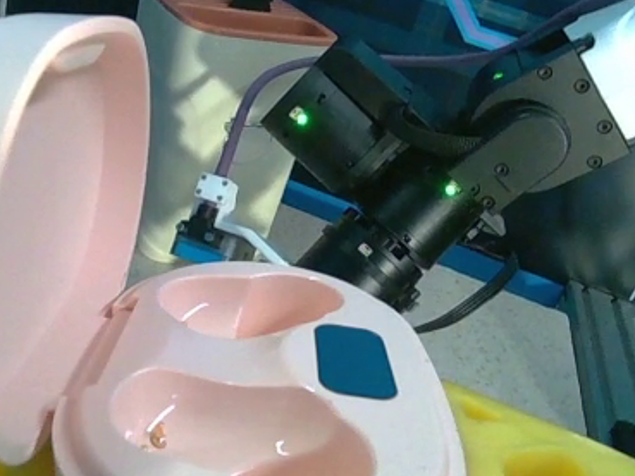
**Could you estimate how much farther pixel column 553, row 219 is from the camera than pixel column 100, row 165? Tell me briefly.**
By about 61.8 centimeters.

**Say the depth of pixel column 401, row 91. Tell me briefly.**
34.7 centimeters or so.

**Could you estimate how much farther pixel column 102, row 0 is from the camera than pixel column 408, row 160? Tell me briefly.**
36.0 centimeters, approximately.

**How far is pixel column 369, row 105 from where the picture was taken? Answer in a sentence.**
It's roughly 34.5 centimeters from the lens.

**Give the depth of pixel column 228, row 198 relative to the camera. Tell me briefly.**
Approximately 38.6 centimeters.

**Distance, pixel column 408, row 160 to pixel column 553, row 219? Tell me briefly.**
About 39.5 centimeters.

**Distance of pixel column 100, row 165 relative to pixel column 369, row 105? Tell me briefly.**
Estimated: 26.9 centimeters.

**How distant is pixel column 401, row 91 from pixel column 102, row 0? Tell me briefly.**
Close to 51.1 centimeters.

